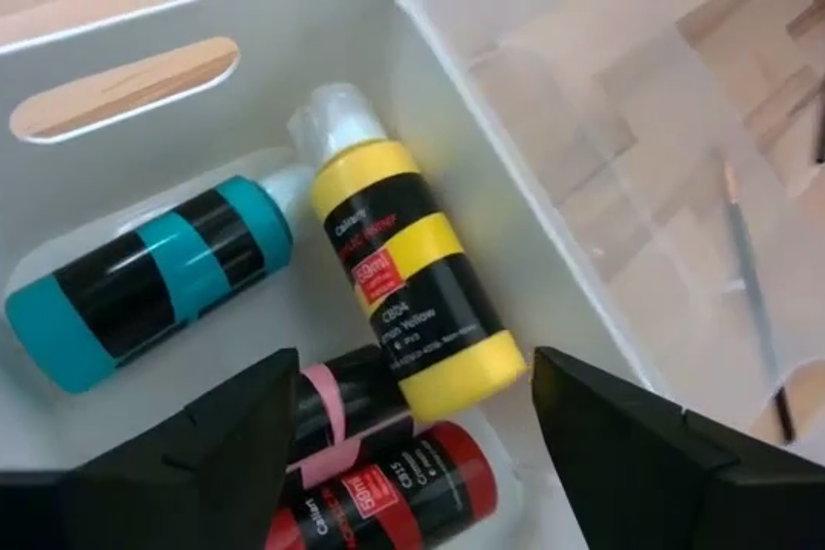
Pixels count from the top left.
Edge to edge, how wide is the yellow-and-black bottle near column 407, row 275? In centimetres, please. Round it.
Something like 3cm.
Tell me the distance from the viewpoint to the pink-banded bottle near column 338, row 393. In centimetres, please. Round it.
Its depth is about 15cm.
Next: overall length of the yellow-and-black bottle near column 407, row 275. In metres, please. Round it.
Roughly 0.10m.
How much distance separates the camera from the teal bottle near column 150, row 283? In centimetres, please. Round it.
About 13cm from the camera.
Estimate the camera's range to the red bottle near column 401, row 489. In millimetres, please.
Estimated at 148mm.
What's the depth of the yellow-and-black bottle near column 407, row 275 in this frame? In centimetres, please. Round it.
That's 13cm.
